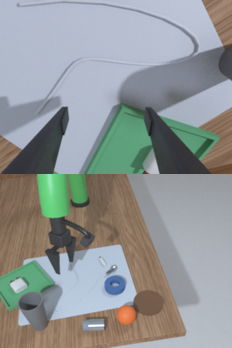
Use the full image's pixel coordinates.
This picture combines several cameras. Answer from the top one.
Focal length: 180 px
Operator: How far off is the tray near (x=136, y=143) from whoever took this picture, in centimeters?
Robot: 27.4
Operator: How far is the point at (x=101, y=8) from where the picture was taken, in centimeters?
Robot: 18.5
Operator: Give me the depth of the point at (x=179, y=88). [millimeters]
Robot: 244
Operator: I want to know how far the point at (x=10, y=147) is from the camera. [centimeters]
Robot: 24.8
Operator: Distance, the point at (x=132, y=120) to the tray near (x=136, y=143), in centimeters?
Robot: 4.5
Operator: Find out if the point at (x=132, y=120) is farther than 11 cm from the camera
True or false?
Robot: true
